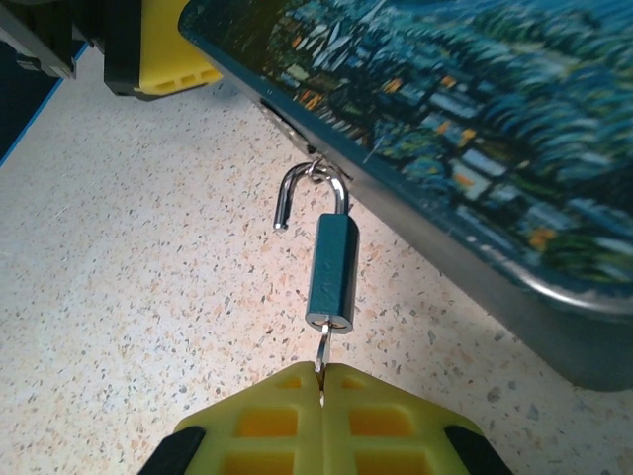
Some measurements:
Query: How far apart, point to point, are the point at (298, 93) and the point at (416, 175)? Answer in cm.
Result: 3.9
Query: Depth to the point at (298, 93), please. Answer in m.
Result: 0.085
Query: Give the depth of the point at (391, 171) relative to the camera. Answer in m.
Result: 0.063
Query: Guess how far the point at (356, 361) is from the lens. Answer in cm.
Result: 13.0
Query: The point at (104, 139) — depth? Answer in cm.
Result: 34.5
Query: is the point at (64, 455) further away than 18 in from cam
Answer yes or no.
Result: no
